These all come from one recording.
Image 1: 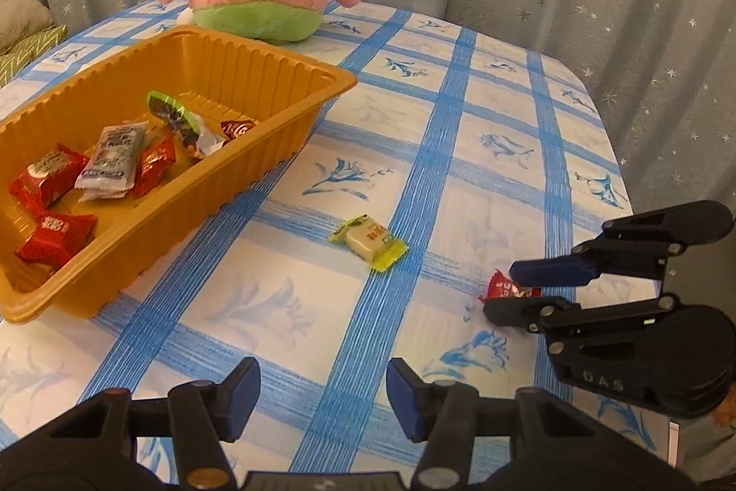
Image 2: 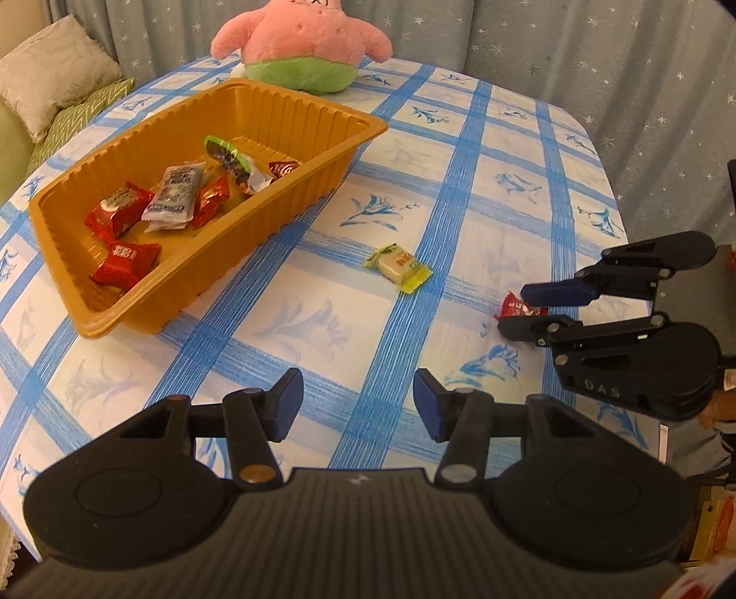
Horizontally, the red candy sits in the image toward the left.
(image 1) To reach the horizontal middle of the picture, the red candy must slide right.
